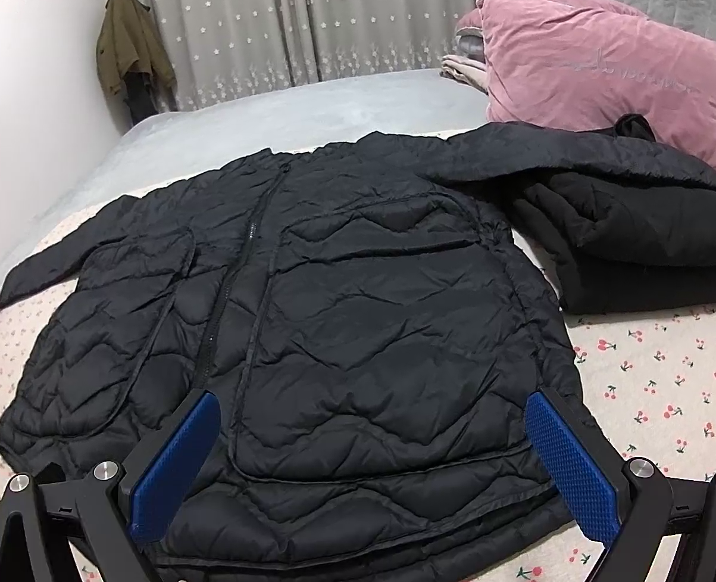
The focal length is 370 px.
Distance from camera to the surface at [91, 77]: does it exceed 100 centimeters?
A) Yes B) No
A
